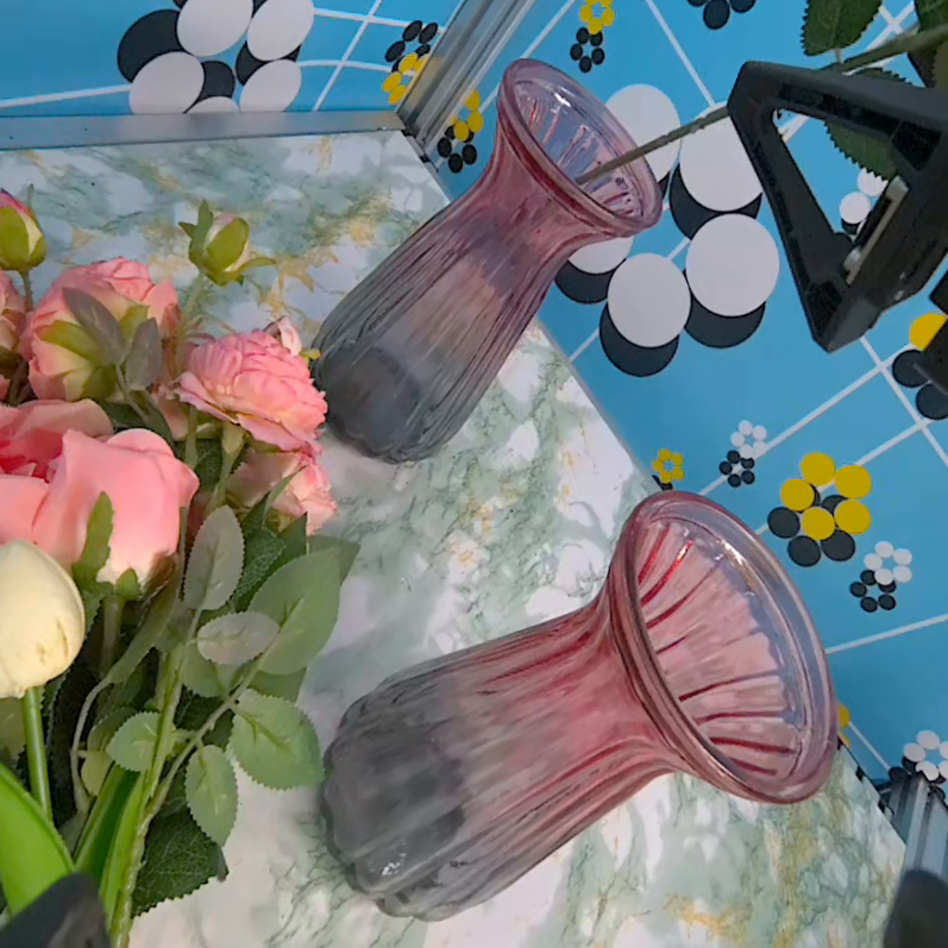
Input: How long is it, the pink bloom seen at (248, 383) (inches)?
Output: 2.5 in
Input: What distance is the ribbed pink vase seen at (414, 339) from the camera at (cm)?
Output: 44.7 cm
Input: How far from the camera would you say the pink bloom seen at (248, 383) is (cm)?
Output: 34.4 cm
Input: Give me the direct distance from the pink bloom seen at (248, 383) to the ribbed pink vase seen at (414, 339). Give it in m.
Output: 0.125 m
